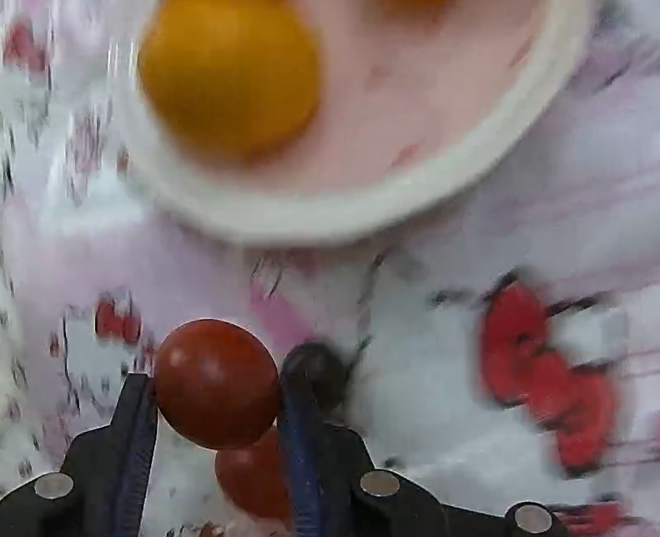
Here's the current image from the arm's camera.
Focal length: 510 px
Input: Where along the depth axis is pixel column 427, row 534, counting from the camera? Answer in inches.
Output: 2.7 in.
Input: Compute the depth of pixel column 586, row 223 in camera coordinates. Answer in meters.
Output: It's roughly 0.128 m from the lens.
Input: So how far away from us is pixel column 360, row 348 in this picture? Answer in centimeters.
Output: 16.3 cm, roughly.
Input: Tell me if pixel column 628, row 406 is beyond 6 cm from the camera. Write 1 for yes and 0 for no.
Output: 1
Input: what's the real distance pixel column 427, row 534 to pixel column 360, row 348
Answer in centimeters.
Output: Just about 9.6 cm.
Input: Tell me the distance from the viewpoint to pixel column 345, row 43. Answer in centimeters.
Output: Its depth is about 17.6 cm.
